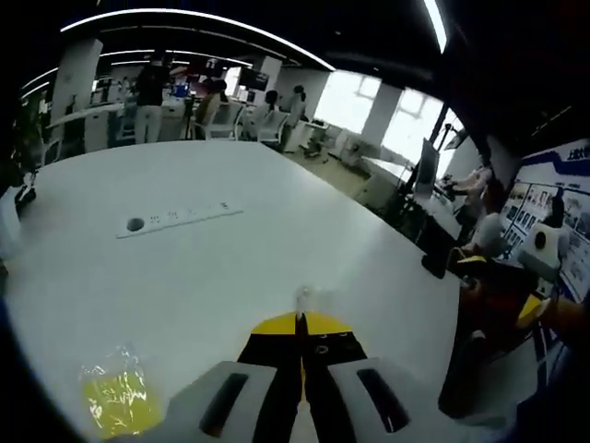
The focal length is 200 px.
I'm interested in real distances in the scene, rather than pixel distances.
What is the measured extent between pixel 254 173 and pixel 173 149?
0.38m

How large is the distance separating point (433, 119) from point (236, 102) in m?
4.30

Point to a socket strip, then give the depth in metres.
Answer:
[180,219], 0.347 metres

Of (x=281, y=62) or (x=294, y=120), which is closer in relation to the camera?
(x=294, y=120)

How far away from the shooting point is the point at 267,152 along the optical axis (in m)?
0.92

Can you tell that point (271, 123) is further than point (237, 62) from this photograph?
No

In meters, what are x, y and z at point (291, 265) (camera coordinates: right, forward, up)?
(-0.013, 0.352, -0.080)

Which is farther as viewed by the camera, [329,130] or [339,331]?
[329,130]

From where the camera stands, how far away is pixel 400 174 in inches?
80.00

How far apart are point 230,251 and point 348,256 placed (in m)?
0.26

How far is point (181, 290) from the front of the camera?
0.23 metres

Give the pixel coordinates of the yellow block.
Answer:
(115, 401)

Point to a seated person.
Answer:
(484, 235)

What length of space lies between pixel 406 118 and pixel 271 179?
15.825ft

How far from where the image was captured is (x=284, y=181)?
669 mm

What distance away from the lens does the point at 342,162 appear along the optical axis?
5.15m

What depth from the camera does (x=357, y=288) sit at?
1.147ft

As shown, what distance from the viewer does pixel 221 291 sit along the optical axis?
258 mm

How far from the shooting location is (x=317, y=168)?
3939 millimetres

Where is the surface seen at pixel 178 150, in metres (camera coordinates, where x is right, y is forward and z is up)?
(-0.480, 0.636, 0.280)
